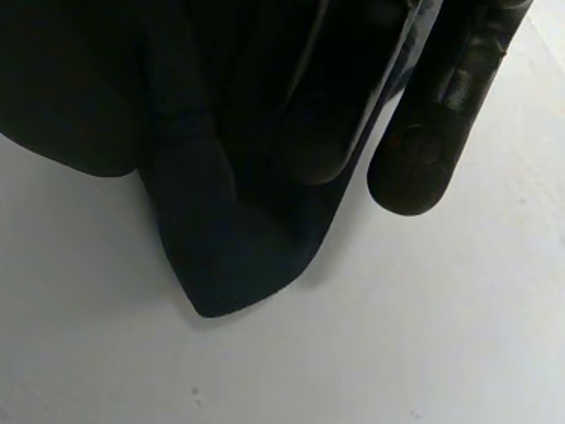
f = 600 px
Prompt: The point at (446, 356) and the point at (46, 235): which one is nearer to the camera? Format: JSON
Response: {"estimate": "point at (46, 235)"}

Prompt: Any idea how far the point at (46, 235) is from the point at (350, 311) in inches? A rough figure will do. Format: JSON
Response: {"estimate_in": 3}

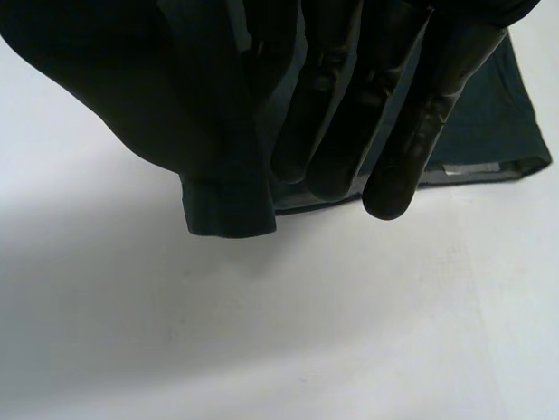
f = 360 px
Prompt: The point at (237, 290) and the point at (50, 240): which one is nearer to the camera? Format: JSON
Response: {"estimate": "point at (50, 240)"}

Prompt: Any idea how far the point at (50, 240) is from the point at (298, 230) in inches? A rough figure will do. Format: JSON
Response: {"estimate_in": 6}

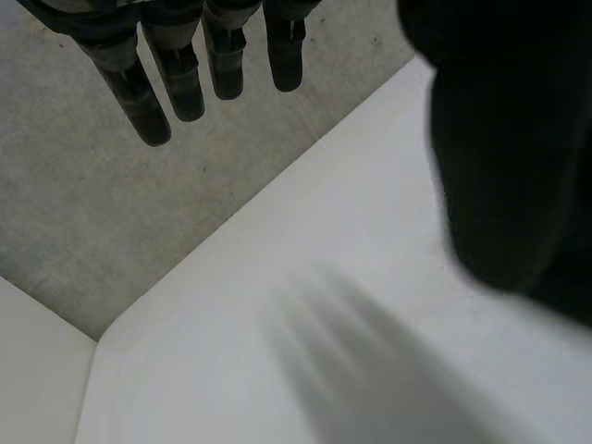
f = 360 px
Prompt: The point at (106, 109) and the point at (276, 249): which one is nearer to the camera? Format: JSON
Response: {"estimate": "point at (276, 249)"}

Prompt: Any idea how far the point at (333, 130) is from the point at (215, 363) in inches? A rough figure will do. Format: JSON
Response: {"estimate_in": 19}

